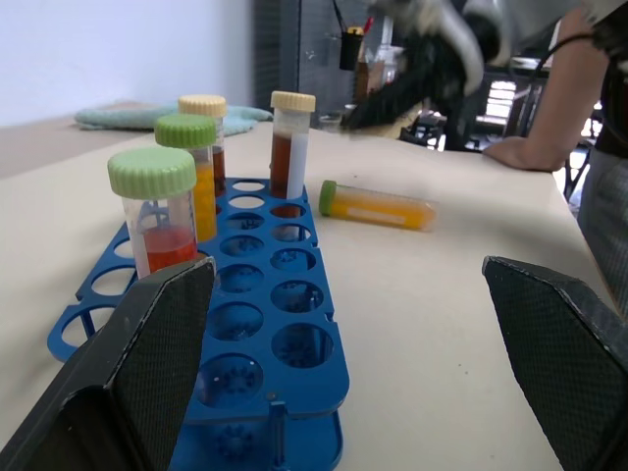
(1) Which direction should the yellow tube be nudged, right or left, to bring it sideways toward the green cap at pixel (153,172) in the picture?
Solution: left
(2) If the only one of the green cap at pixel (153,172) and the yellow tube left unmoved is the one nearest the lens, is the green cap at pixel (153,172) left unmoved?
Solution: yes
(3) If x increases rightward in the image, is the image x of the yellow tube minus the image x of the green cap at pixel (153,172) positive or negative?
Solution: positive
